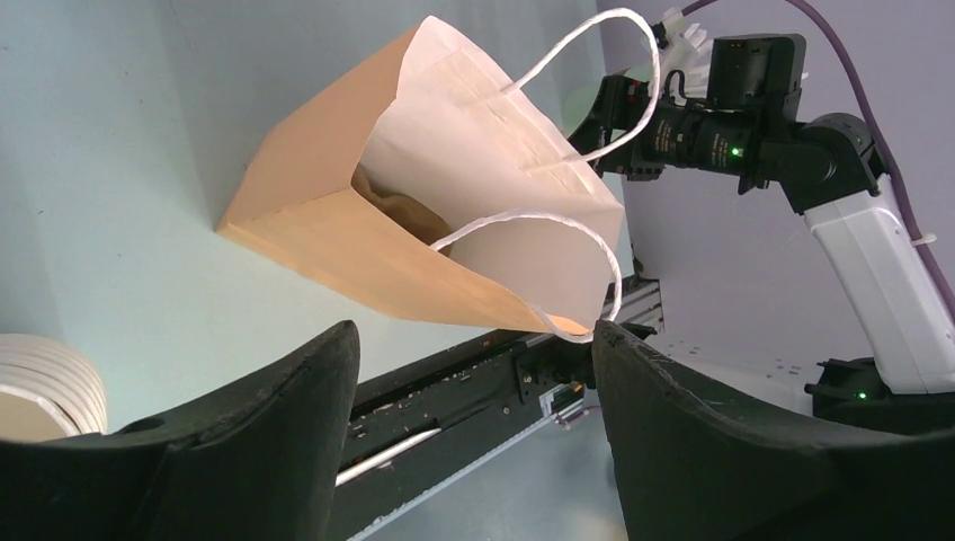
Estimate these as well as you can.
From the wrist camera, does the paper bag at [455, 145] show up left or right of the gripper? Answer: Left
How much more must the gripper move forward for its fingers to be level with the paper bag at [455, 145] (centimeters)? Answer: 24.1 centimeters
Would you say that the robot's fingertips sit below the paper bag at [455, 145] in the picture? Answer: Yes
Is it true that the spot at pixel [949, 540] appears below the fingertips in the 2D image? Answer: Yes
